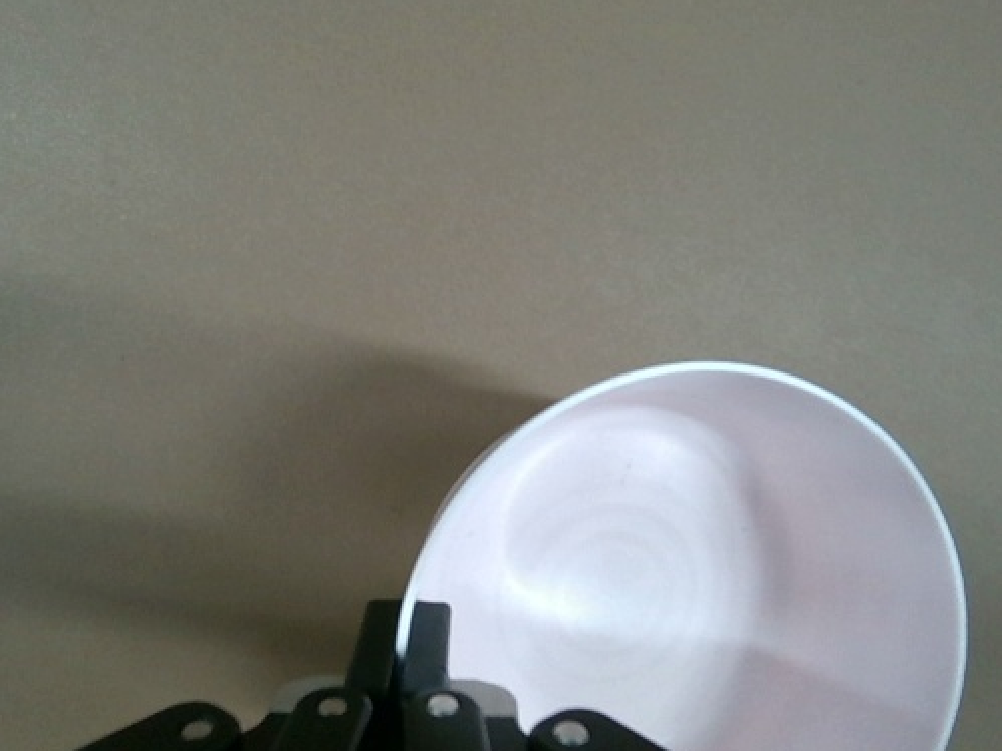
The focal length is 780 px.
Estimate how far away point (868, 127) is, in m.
0.251
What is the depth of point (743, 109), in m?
0.245
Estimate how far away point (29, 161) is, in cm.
22.0
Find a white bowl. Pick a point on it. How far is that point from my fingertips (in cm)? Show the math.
Where the fingertips would meet: at (407, 680), depth ≈ 16.4 cm
White bowl: at (701, 557), depth ≈ 20.2 cm
Forward = object depth − fingertip depth = 20.2 − 16.4 = 3.8 cm
Right of the fingertips ≈ 7.4 cm
Down from the fingertips ≈ -1.8 cm
Distance = √(forward² + right² + down²) = √(3.8² + 7.4² + (-1.8)²) = 8.5 cm
